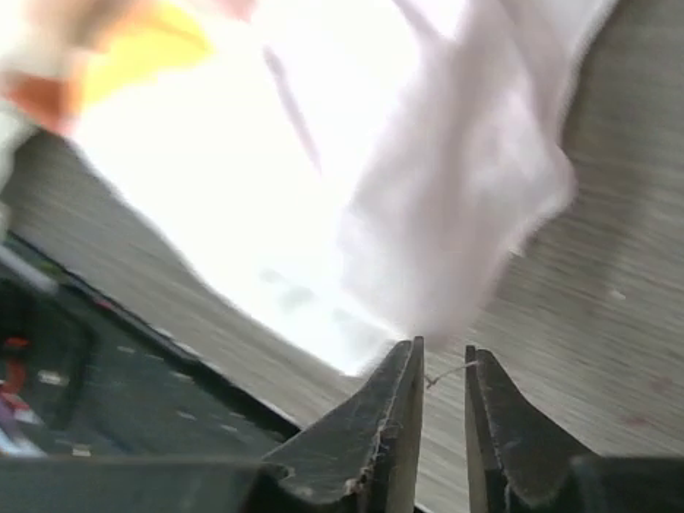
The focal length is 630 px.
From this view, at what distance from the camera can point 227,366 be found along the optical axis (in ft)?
1.113

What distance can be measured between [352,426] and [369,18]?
87 mm

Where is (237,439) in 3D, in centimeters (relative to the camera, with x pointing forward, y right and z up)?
(32.6, -5.1, -9.2)

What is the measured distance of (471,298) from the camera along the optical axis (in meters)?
0.156

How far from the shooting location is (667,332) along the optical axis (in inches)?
7.59

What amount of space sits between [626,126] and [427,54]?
0.112 metres

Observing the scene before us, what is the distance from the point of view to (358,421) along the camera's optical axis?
0.315ft

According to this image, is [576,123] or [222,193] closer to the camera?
[222,193]

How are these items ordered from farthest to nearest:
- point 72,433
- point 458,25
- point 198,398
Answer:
point 72,433, point 198,398, point 458,25

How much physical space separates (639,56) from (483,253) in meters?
0.115

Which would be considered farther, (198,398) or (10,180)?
(10,180)

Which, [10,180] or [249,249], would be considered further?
[10,180]

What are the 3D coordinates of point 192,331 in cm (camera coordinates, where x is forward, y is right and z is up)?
(36.3, -8.0, -4.1)

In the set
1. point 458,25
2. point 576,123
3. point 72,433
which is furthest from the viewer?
point 72,433

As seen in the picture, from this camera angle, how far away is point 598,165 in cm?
21.7

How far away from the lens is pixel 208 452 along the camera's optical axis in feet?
1.114

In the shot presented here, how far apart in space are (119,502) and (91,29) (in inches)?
6.29

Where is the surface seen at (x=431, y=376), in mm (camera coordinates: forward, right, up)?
(253, 37, -49)

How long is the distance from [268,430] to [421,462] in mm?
93

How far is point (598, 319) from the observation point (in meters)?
0.209

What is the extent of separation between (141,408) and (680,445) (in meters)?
0.297

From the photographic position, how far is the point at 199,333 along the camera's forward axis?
0.358 m

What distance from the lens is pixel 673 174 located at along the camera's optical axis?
0.652 feet
